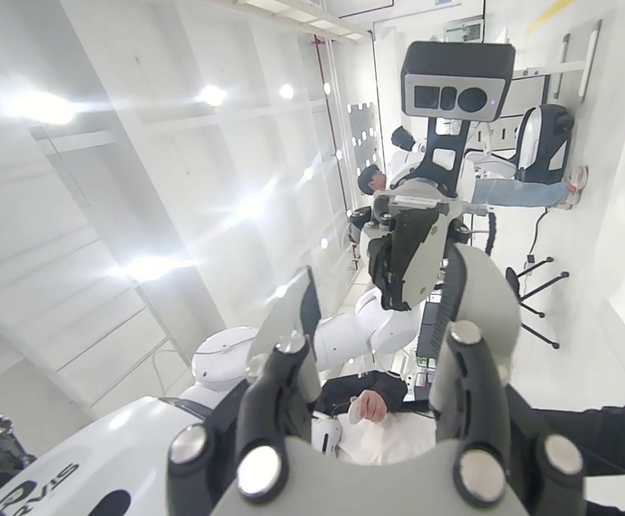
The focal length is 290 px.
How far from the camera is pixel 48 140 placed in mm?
2935

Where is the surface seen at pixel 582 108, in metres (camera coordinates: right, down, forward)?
(1.990, -1.117, 1.814)

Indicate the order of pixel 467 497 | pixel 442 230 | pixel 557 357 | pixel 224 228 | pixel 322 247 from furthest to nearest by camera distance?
pixel 322 247, pixel 224 228, pixel 557 357, pixel 442 230, pixel 467 497

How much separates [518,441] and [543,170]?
111.39 inches

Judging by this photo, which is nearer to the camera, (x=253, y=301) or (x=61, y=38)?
(x=61, y=38)

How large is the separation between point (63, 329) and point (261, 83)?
389.2cm

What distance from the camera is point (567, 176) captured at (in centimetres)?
201.2

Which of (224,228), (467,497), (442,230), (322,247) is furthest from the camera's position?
(322,247)

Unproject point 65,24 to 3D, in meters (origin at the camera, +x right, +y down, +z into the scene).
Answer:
(-1.966, -1.924, 2.956)

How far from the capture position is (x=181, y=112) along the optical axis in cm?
370.7

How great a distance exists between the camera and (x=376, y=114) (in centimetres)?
622.4

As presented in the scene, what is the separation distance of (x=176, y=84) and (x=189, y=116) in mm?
311

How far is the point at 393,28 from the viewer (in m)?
5.658

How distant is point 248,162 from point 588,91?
3.868 m

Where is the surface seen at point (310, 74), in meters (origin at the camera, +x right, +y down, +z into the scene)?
(0.045, -3.488, 5.768)

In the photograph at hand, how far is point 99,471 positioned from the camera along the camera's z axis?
308 mm

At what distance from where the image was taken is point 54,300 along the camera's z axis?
2.864 meters

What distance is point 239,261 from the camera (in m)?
4.267

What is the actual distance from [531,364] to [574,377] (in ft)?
3.386

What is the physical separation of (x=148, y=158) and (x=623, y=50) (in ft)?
12.889

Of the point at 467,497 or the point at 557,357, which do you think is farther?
the point at 557,357

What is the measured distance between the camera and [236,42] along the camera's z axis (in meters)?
4.357

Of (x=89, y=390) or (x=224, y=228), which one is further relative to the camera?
(x=224, y=228)
